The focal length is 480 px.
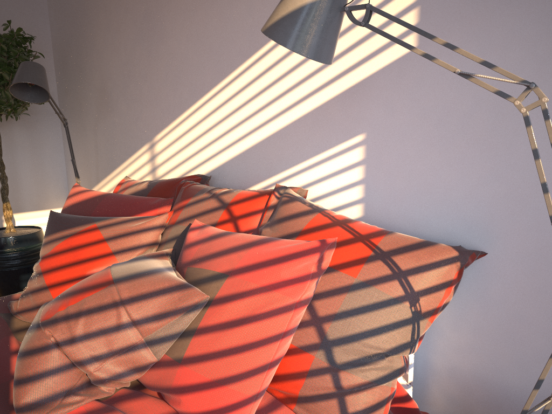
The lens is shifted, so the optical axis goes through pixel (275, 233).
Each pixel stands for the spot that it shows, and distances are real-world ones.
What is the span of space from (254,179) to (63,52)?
237cm

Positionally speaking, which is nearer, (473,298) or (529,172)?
(529,172)

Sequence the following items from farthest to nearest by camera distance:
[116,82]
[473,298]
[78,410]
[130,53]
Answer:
[116,82], [130,53], [473,298], [78,410]

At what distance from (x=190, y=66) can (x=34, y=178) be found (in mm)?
2099

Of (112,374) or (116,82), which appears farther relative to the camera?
(116,82)

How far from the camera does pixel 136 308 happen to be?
135 centimetres

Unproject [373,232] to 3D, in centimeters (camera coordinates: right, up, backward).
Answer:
(31, 0, -151)

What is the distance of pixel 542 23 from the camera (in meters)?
1.25

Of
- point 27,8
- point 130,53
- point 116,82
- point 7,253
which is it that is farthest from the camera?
point 27,8

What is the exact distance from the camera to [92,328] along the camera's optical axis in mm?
1335

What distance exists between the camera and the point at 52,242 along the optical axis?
2.03 metres

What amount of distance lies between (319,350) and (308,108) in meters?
0.99

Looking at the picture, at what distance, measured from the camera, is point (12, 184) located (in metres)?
3.75

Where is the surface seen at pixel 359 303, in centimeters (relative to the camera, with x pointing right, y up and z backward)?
(24, -20, -137)

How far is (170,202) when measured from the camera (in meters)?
2.15

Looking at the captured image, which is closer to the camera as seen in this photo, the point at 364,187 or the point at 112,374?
the point at 112,374

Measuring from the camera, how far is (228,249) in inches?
58.5

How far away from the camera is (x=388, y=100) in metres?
1.62

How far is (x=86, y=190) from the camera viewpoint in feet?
8.00

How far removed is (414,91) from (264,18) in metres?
0.80

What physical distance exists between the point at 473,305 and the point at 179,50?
1.91 meters

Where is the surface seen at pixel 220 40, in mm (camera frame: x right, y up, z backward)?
(-259, 902, -2235)

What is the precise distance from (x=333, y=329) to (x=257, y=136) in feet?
3.58
